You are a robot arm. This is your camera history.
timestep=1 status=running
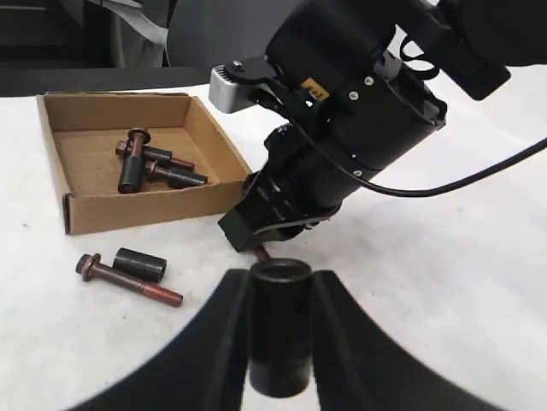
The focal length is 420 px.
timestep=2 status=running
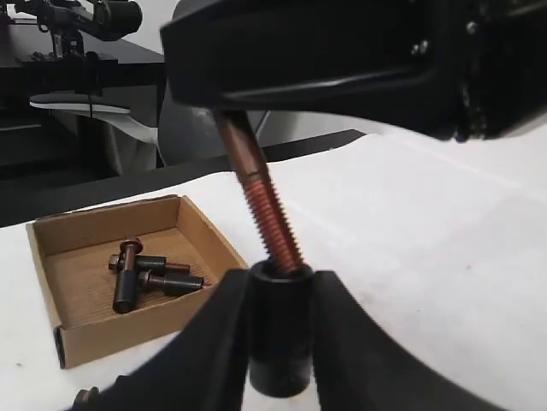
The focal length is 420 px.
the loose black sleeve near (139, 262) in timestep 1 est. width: 1.7 centimetres
